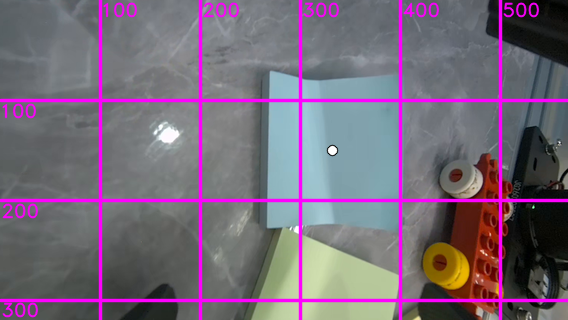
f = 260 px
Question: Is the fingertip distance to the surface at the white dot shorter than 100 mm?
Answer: yes

